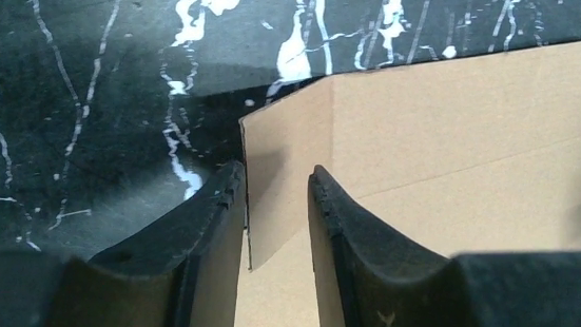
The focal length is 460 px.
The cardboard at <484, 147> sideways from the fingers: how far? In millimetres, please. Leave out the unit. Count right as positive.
107
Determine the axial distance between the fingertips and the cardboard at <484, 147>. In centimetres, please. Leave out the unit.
5.4
